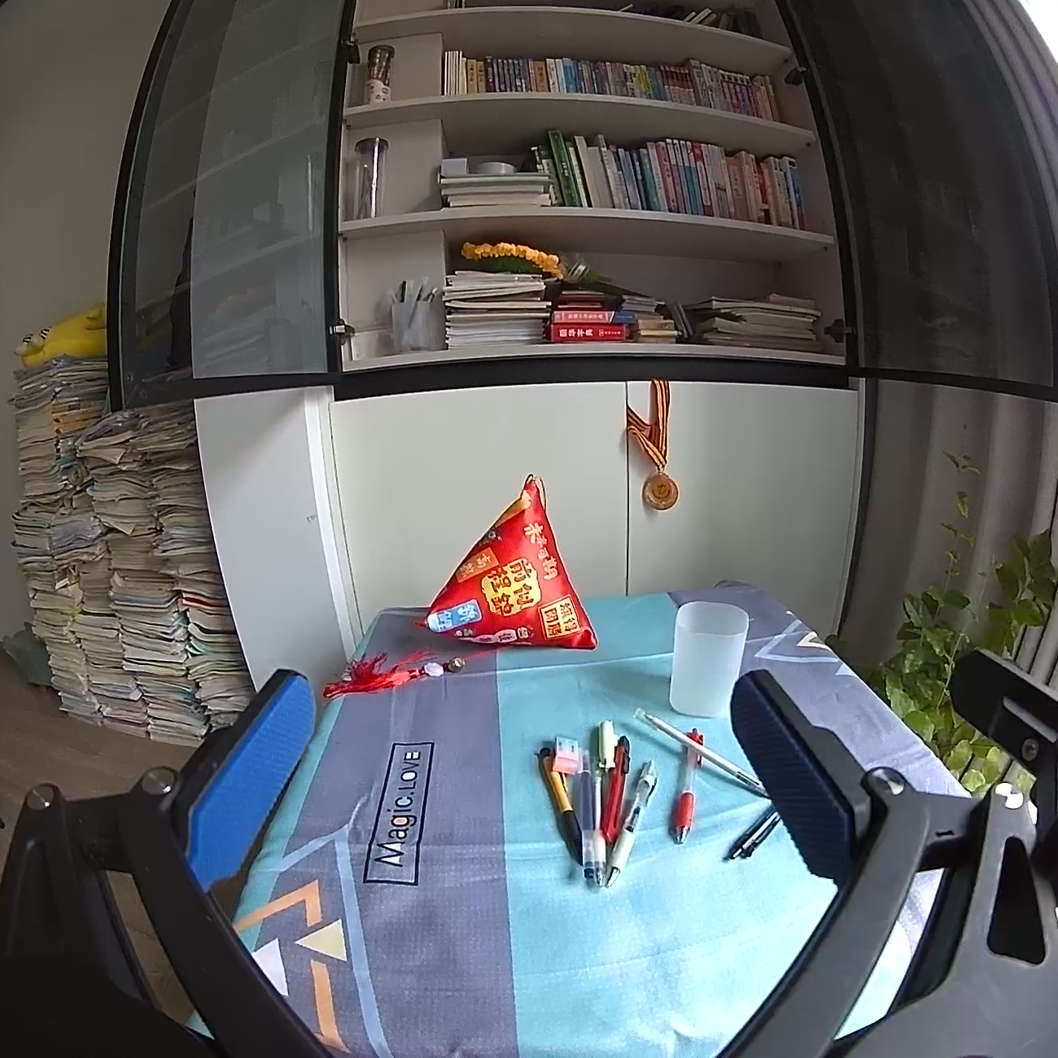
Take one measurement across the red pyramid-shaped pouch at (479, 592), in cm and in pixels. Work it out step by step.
Actual size ≈ 16.2 cm
Edges: (428, 612), (560, 562)
Size in pixels = √((560 - 428)² + (612 - 562)²) = 141 px
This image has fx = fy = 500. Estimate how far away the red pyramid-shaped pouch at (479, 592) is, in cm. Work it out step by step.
Distance from the camera = focal length · actual size / size in pixels = 500 · 16.2 / 141 = 57.4 cm
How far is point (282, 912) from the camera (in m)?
0.235
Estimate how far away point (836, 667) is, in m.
0.488
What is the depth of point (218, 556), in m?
0.812
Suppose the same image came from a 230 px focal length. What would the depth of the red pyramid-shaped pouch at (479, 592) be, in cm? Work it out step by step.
Distance from the camera = focal length · actual size / size in pixels = 230 · 16.2 / 141 = 26.4 cm
